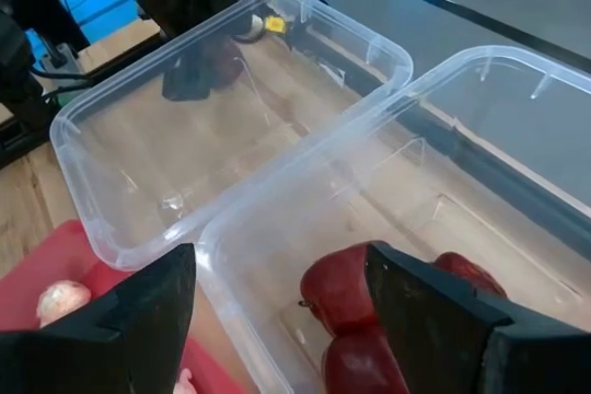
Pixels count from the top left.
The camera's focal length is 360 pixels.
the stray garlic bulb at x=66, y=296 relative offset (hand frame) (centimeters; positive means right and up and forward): (-19.4, -15.4, 19.0)
